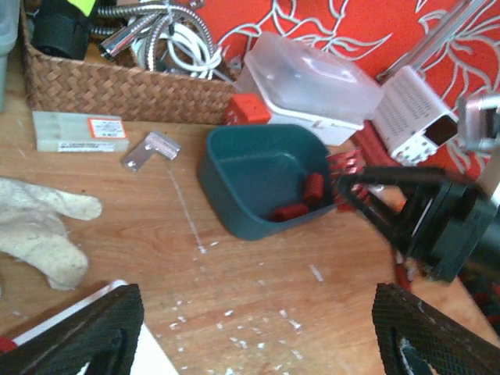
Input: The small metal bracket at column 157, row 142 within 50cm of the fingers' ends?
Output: Yes
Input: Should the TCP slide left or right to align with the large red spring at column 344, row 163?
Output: Right
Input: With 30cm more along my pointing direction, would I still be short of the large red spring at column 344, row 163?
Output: No
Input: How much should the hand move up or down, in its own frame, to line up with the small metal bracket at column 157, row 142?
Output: Down by 4.8cm
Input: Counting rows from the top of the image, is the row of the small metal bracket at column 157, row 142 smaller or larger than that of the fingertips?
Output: Smaller
